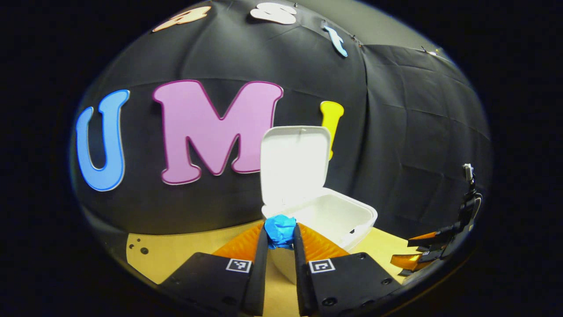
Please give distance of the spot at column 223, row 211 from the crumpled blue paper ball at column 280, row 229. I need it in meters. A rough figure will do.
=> 0.39 metres
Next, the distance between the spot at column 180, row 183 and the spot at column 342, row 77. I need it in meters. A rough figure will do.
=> 0.84 metres
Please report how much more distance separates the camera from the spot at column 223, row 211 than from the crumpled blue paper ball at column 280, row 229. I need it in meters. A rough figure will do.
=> 0.31 metres
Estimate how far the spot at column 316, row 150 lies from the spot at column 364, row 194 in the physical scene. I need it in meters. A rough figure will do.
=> 0.61 metres
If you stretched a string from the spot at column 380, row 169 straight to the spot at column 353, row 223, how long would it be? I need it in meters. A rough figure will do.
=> 0.52 metres
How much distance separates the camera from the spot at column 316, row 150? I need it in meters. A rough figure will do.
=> 0.35 metres
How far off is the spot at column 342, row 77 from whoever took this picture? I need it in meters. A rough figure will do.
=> 0.54 metres
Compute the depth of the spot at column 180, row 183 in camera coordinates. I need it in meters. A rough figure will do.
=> 0.32 metres
